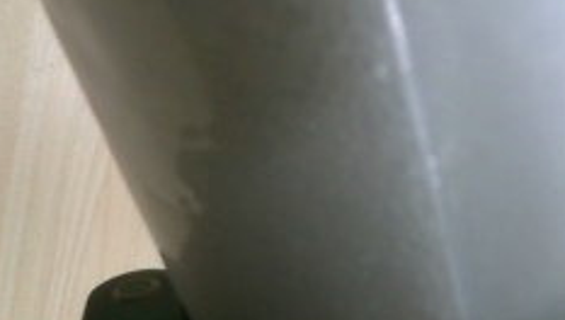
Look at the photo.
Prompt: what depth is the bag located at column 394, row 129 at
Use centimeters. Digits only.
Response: 5.6

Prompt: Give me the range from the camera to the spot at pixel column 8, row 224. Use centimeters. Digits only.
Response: 24.9

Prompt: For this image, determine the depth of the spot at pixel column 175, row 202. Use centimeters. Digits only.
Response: 6.5

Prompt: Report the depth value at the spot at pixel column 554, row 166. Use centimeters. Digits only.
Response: 5.9

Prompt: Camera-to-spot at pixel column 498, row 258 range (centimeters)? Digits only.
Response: 6.1

